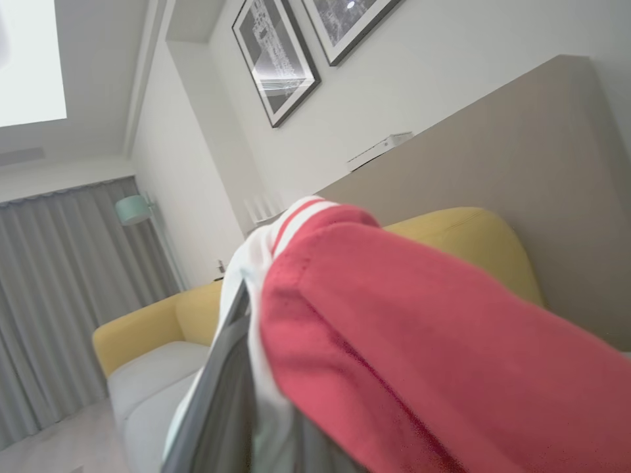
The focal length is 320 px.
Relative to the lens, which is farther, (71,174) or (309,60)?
(71,174)

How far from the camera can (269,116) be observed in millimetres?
1708

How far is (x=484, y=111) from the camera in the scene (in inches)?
31.71

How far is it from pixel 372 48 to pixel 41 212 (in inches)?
128.24

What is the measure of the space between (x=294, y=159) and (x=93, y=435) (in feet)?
7.32

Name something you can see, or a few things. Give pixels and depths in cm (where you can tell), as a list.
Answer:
- headboard-like beige panel [543,165]: 75.5 cm
- red garment [431,368]

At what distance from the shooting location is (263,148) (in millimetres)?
1886

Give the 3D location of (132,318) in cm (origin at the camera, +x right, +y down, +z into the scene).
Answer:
(-142.5, 63.8, 231.4)

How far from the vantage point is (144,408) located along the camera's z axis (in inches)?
43.22

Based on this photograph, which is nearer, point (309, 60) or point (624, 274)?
point (624, 274)

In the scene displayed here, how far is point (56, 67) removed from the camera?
1953mm

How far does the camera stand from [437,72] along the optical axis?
1107 mm

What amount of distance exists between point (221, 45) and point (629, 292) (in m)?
2.10

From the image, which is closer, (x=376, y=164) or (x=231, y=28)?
(x=376, y=164)

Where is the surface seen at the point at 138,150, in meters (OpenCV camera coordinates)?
(-1.721, -0.843, 2.956)

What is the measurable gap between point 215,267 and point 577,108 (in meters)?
2.11

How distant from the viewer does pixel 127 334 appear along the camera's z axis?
225.3cm

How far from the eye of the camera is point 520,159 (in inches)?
30.90
